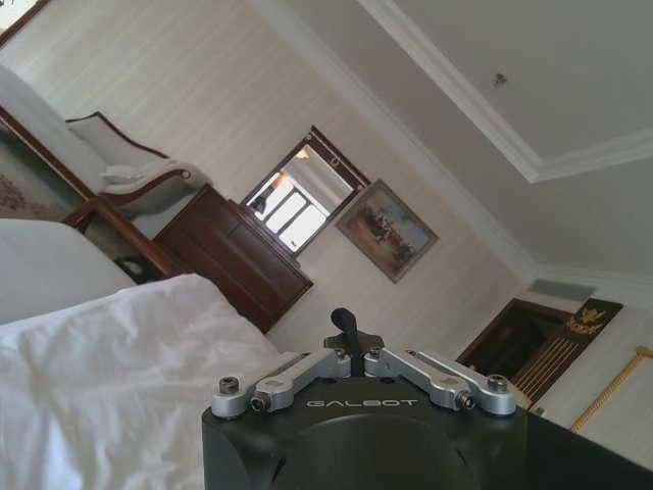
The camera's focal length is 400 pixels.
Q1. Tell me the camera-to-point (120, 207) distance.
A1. 2.85m.

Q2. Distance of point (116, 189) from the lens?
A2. 2.83m.

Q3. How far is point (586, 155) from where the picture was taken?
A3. 2.41m.

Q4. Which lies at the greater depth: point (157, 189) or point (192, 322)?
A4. Point (157, 189).

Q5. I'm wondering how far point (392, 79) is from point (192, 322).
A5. 2.70m.

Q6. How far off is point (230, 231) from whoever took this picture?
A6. 3.18m.

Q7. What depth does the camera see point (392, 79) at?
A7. 3.19m.

